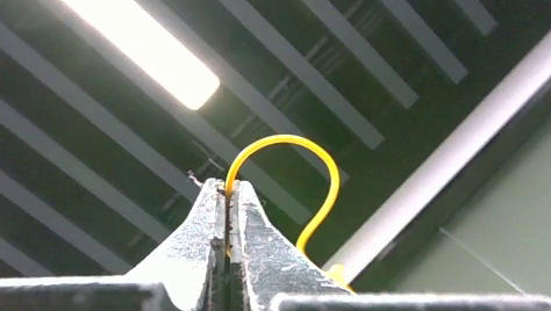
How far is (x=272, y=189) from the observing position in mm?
1883

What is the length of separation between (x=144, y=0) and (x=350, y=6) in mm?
641

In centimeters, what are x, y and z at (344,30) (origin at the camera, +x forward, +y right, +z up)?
(156.7, 21.1, 38.9)

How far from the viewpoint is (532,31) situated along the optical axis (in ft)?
5.136

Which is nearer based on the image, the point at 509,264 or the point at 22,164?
the point at 509,264

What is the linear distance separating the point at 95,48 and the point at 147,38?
0.681 ft

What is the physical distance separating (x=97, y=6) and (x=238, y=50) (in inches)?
18.12

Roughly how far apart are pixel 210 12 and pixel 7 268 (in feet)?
3.751

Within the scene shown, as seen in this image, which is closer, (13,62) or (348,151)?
(13,62)

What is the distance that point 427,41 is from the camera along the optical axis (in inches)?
62.95

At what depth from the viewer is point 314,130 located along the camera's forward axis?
1.746m

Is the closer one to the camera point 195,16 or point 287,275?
point 287,275

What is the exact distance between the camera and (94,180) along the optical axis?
5.620 ft

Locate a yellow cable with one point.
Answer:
(335, 179)

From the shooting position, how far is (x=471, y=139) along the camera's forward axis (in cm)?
149.8

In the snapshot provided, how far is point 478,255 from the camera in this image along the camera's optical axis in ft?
4.633

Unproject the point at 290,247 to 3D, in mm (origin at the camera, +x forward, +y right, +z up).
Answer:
(96, 2, -17)

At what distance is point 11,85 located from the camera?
154.6cm
